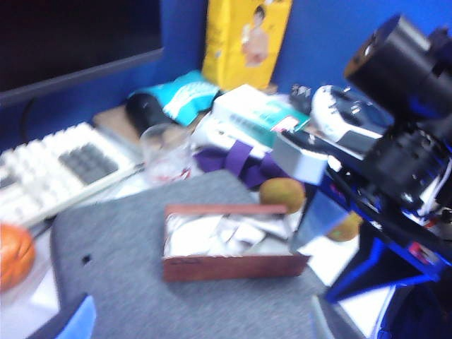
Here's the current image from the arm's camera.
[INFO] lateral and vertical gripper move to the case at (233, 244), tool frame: 0.9 centimeters to the right, 19.6 centimeters down
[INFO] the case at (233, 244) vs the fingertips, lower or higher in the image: higher
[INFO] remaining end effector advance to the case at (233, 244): 24.1 centimeters
